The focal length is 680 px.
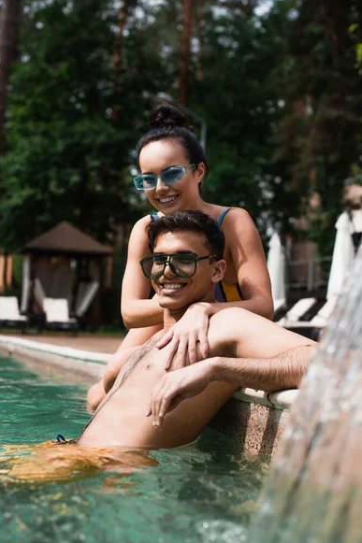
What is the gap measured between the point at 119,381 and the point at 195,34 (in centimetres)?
2508

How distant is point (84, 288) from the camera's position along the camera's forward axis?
1936 cm

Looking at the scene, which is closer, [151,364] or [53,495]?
[53,495]

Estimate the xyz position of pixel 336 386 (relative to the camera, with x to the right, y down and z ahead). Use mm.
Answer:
(472, 350, 2066)

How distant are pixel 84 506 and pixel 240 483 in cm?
69

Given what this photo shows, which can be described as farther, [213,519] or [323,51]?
[323,51]

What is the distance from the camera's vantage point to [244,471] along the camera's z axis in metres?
2.90

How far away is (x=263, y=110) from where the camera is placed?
2535 cm

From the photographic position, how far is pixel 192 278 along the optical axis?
3270 millimetres

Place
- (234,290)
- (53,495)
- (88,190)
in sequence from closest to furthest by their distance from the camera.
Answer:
(53,495) < (234,290) < (88,190)

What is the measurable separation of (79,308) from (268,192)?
9605 millimetres

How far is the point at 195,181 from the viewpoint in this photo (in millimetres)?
3903

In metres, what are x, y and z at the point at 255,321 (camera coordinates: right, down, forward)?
(0.33, 0.23, 3.04)

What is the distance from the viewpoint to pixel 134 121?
79.1 ft

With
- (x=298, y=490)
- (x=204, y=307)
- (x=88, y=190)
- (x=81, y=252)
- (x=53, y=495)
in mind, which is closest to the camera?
(x=298, y=490)

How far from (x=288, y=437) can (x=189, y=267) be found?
1291mm

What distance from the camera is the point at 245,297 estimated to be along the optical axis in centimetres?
363

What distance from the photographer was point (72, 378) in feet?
24.3

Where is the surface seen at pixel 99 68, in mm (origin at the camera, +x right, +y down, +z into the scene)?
(-2813, -7017, 23503)

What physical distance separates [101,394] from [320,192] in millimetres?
19521

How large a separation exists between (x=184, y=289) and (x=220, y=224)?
575 millimetres

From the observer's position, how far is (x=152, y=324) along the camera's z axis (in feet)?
12.6

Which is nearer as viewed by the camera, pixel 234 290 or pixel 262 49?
pixel 234 290
